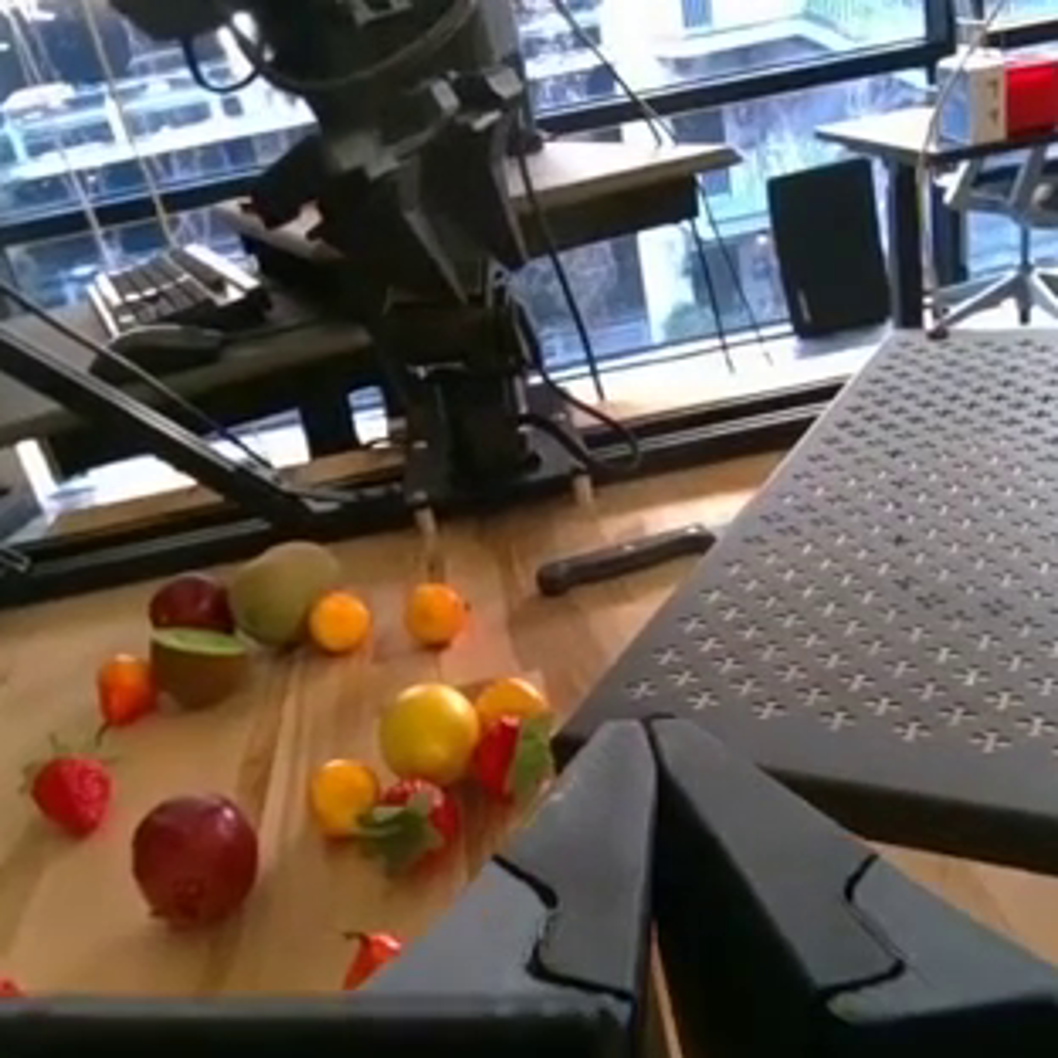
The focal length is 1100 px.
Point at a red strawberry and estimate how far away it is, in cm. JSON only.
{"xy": [412, 825], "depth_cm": 42.1}
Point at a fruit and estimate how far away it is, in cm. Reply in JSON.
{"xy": [191, 846], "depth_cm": 40.7}
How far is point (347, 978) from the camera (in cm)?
35.8
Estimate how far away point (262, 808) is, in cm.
48.4
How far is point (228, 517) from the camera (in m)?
0.783
